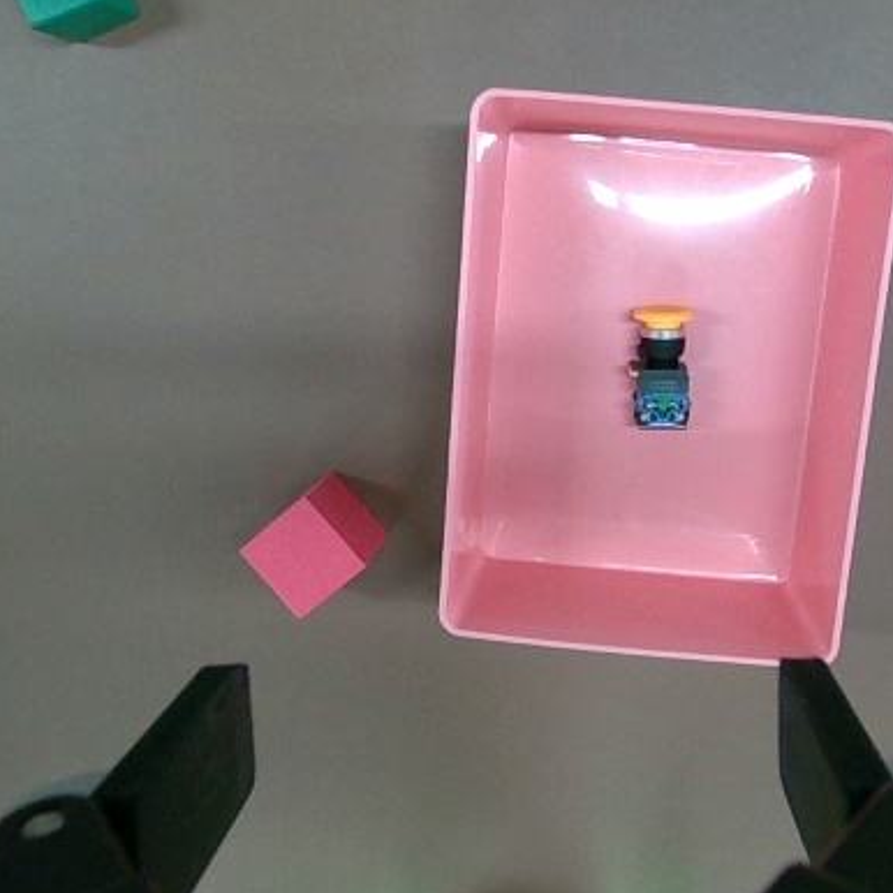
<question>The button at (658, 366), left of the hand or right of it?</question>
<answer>right</answer>
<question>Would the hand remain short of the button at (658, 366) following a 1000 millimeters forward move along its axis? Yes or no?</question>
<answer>no</answer>
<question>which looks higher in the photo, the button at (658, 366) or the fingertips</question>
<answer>the button at (658, 366)</answer>
